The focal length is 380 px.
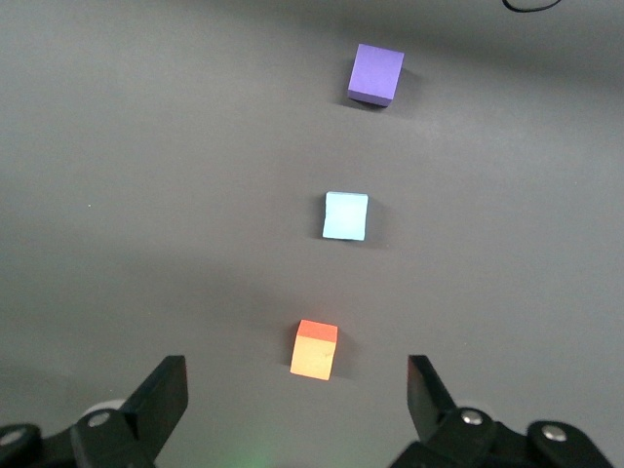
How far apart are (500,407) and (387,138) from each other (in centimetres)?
47.2

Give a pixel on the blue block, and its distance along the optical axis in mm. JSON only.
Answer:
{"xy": [346, 215], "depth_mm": 536}

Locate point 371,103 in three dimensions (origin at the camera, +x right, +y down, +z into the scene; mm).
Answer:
(85, -196, 560)

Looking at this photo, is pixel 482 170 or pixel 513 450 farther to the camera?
pixel 482 170

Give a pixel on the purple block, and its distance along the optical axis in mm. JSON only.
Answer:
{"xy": [377, 73], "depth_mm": 499}

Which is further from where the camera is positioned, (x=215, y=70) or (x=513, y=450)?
(x=215, y=70)

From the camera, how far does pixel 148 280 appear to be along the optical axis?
2.068ft

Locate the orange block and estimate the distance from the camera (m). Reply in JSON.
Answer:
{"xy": [314, 349], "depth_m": 0.564}

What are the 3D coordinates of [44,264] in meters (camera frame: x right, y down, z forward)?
(-0.464, 0.050, 0.641)

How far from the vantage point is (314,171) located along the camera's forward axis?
0.582 meters

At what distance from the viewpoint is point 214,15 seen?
55.8 cm

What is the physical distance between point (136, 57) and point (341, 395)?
2.080ft

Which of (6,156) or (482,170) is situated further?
(6,156)

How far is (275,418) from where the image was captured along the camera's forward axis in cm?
65.0

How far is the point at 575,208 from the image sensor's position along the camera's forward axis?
559 mm

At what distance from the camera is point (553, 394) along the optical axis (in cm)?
60.4

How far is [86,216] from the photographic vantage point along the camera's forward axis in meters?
0.622

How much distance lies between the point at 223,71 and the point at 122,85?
16.4 centimetres

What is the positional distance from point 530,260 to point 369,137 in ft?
1.023

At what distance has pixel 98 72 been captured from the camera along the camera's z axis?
0.585m
